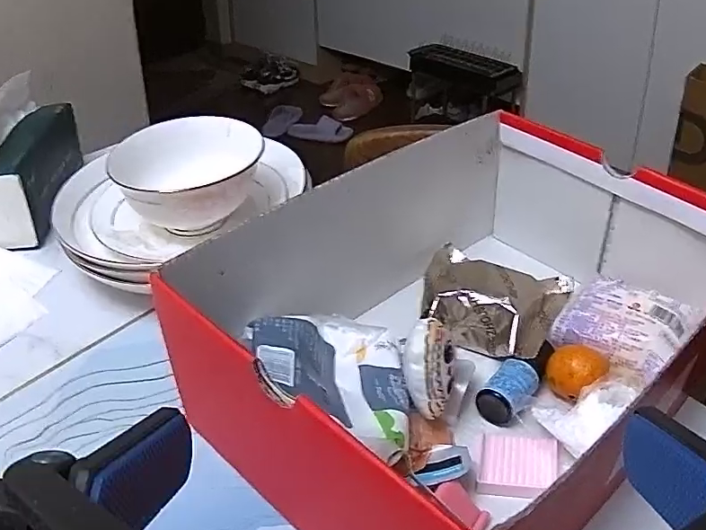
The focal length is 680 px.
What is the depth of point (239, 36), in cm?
308.0
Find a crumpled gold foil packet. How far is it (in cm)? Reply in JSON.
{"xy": [488, 305], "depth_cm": 40.4}
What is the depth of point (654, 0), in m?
1.729
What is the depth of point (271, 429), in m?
0.280
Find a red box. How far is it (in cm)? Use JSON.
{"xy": [326, 463], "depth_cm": 25.2}
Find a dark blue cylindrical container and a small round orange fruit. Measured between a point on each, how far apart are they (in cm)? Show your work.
Dark blue cylindrical container: at (506, 390), depth ~ 36.6 cm
Small round orange fruit: at (578, 372), depth ~ 37.3 cm
Offset across the image ~ 4.3 cm
Depth offset = 37.3 - 36.6 = 0.7 cm
Straight-line distance = sqrt(offset across the image**2 + depth offset**2) = sqrt(4.3**2 + 0.7**2) = 4.4 cm
